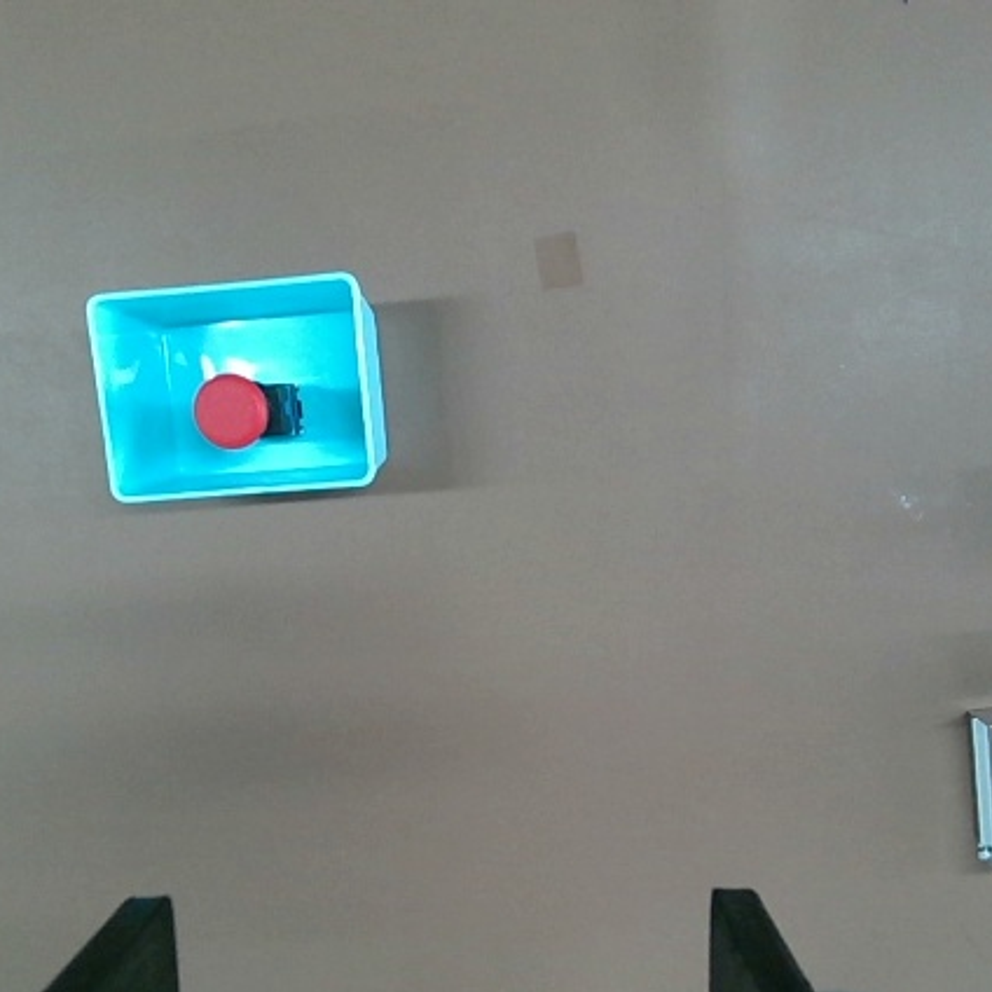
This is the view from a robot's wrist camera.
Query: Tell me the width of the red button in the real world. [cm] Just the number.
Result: 3.7
